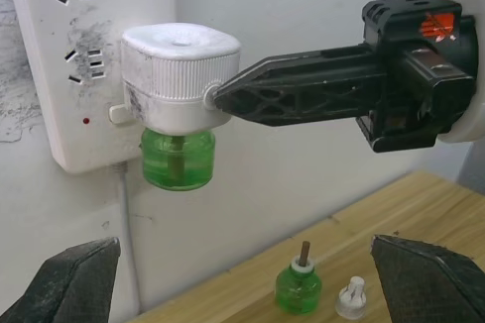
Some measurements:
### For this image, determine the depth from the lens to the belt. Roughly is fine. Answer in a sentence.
I can't spot any belt.

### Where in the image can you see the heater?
(178, 71)

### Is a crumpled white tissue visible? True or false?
False

